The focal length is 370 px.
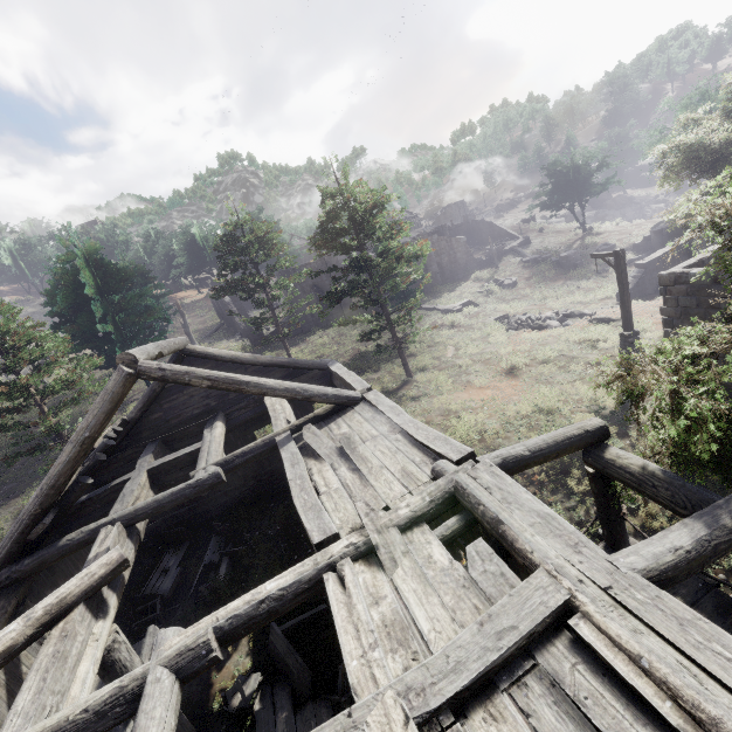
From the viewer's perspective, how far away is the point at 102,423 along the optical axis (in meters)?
7.92

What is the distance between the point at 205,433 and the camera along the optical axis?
11.5 metres

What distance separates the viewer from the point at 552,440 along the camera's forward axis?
6018mm

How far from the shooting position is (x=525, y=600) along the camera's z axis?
3.67m

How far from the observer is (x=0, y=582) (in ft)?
25.1

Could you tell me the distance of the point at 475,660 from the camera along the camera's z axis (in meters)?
3.36

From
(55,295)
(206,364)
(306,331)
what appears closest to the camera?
(206,364)

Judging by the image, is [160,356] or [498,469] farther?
[160,356]

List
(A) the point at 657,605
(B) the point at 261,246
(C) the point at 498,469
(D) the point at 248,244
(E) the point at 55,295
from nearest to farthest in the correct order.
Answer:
(A) the point at 657,605, (C) the point at 498,469, (D) the point at 248,244, (B) the point at 261,246, (E) the point at 55,295

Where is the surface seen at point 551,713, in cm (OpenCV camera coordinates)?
(149, 279, 298)

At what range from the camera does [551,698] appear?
3.07 m

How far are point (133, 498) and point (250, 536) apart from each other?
5.05m

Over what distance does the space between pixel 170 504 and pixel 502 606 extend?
7565mm

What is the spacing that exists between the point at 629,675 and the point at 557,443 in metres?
3.45

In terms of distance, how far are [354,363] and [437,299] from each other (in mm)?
17123

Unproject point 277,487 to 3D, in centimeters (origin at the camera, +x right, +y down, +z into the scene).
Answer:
(-347, 477, 1472)

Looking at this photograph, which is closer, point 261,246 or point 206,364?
point 206,364

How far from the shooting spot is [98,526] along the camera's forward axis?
8.16 m

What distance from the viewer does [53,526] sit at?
26.8 feet

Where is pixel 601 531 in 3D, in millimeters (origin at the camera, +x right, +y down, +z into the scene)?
(4741, 3328, 7491)

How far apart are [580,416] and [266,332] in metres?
32.1

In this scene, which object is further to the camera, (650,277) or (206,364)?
(650,277)

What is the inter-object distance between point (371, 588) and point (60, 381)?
17109 mm
